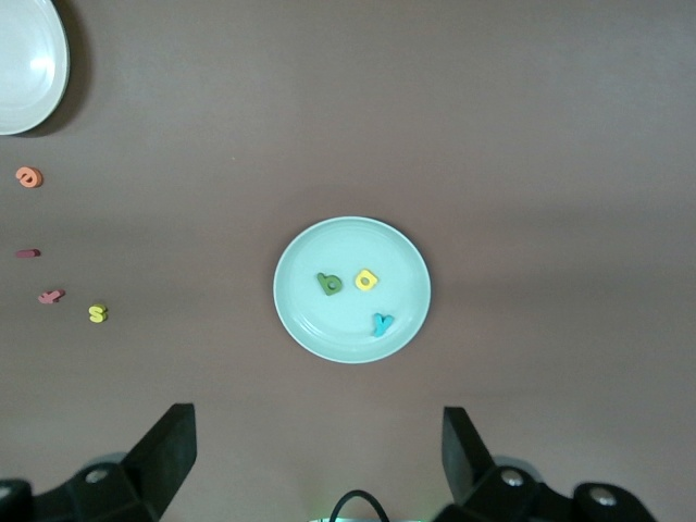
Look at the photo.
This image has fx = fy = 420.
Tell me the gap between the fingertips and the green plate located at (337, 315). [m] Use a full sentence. The distance separating the green plate from the fingertips is 0.401m.
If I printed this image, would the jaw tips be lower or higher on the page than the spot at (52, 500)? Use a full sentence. The jaw tips are higher in the image.
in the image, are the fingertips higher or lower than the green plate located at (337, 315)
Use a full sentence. In the image, the fingertips appear lower than the green plate located at (337, 315).
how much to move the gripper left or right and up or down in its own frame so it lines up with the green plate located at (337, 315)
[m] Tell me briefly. Shift 0.003m to the left and 0.058m down.
